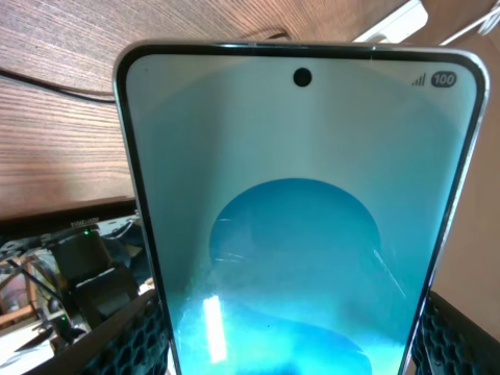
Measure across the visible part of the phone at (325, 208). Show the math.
Actual size: about 7.2 cm
Edge pixels: (140, 208), (453, 208)
Size in the image = 453 - 140 = 313 px
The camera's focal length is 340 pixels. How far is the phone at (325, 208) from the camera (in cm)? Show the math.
Distance = focal length * actual size / size in the image = 340 * 7.2 / 313 = 7.8 cm
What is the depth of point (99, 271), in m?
0.457
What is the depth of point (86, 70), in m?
0.241
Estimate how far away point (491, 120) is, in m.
0.770
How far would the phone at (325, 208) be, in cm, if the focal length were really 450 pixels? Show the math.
Distance = focal length * actual size / size in the image = 450 * 7.2 / 313 = 10.4 cm
